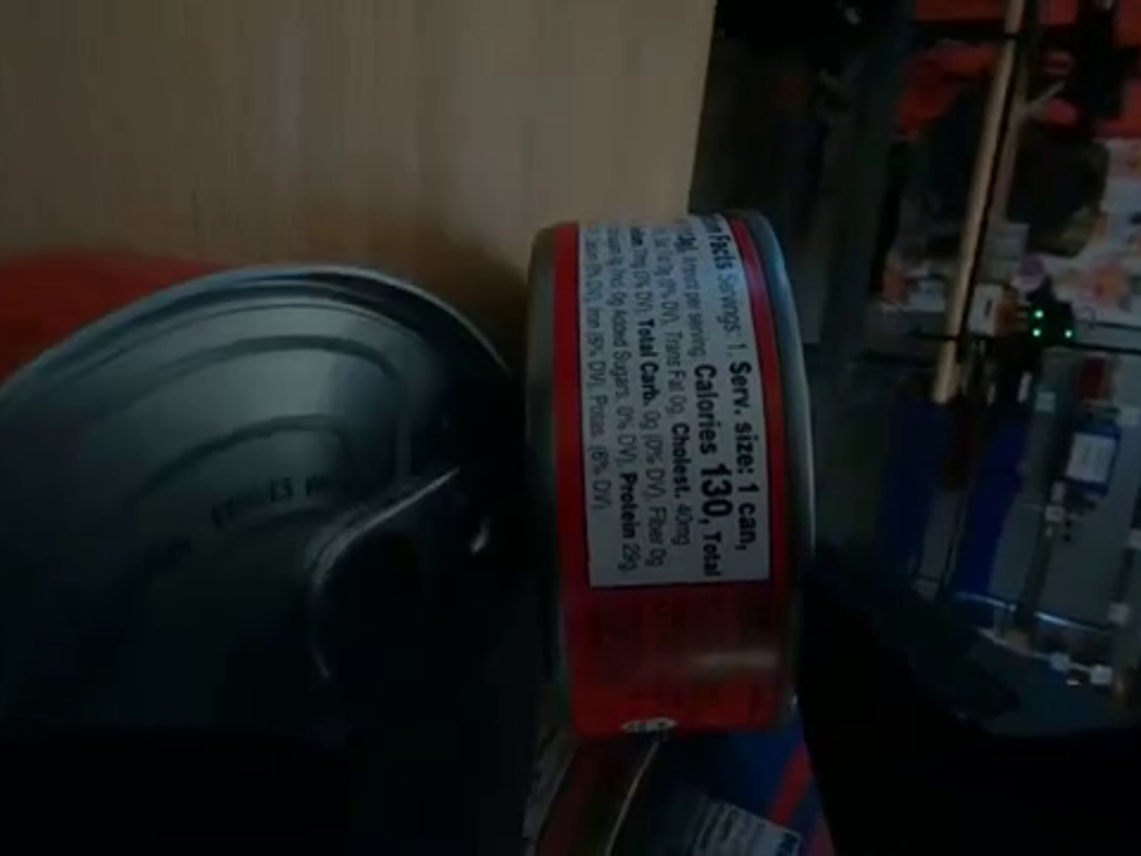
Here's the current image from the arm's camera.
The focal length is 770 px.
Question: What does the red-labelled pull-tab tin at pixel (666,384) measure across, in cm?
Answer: Close to 3.3 cm.

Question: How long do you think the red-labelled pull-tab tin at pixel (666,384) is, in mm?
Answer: 66 mm.

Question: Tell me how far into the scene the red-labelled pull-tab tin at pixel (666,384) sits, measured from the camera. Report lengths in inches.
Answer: It's roughly 3.6 in from the lens.

